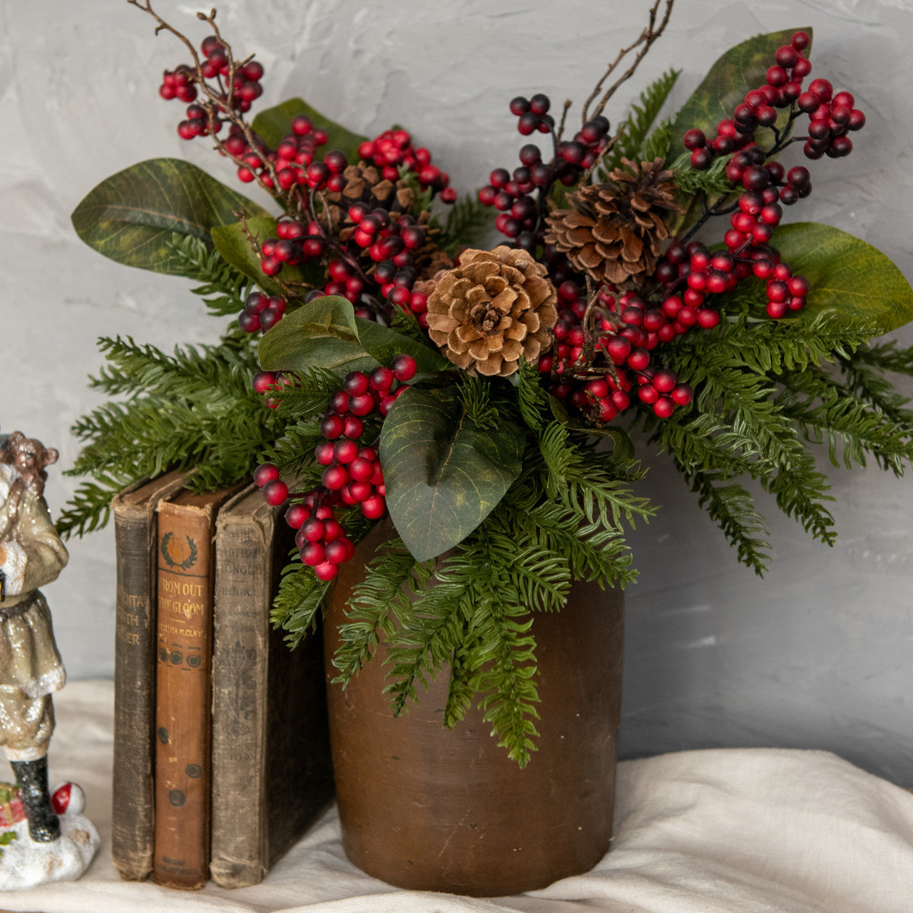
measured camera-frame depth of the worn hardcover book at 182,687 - 67.3 cm
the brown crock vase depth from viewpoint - 64.7 cm
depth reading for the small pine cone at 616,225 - 63.6 cm
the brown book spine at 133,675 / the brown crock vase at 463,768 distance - 16.6 cm
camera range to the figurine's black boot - 68.0 cm
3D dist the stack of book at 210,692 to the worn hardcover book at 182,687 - 1.3 cm
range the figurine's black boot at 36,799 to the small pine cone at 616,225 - 38.9 cm
